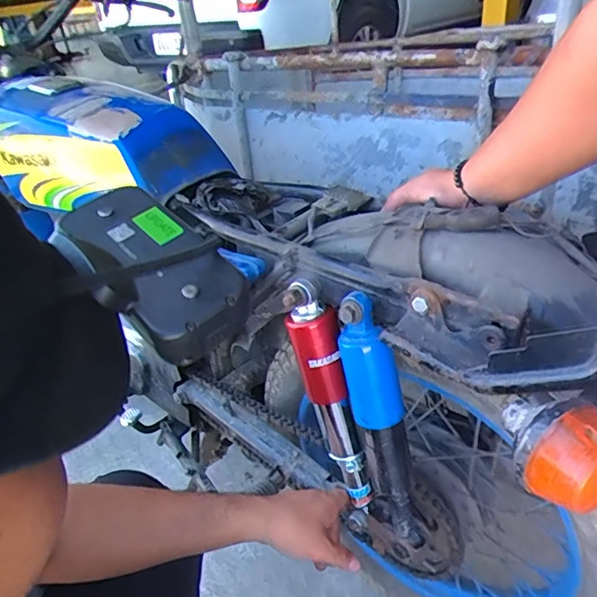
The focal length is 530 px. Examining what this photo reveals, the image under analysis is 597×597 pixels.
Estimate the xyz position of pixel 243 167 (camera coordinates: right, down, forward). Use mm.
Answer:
(-123, -291, 1162)

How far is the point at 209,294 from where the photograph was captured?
223mm

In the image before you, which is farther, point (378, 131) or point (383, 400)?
point (378, 131)

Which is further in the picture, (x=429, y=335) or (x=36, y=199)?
(x=36, y=199)

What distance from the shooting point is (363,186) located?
0.986 m

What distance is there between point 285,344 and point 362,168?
1.392 ft

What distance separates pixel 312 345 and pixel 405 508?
0.224 meters

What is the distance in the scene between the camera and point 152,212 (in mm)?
257

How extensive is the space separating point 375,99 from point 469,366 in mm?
619

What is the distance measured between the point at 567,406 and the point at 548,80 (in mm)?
274

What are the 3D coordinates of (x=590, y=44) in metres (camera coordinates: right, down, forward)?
(0.221, -0.192, 0.397)

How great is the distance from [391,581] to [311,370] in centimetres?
48.5

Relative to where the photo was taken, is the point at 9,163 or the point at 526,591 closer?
the point at 526,591

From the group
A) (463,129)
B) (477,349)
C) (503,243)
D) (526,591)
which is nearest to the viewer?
(477,349)

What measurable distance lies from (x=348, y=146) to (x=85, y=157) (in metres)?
0.468

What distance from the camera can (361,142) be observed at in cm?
97.5

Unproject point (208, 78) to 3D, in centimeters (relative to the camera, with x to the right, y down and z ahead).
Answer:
(-20.1, -49.0, 117.4)

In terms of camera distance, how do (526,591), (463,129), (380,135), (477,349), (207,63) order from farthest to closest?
(207,63), (380,135), (463,129), (526,591), (477,349)

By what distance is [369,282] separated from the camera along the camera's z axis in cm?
53.2

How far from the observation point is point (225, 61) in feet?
3.549

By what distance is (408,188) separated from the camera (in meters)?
0.617

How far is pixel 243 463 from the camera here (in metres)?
1.192

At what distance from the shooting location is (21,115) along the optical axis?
876mm
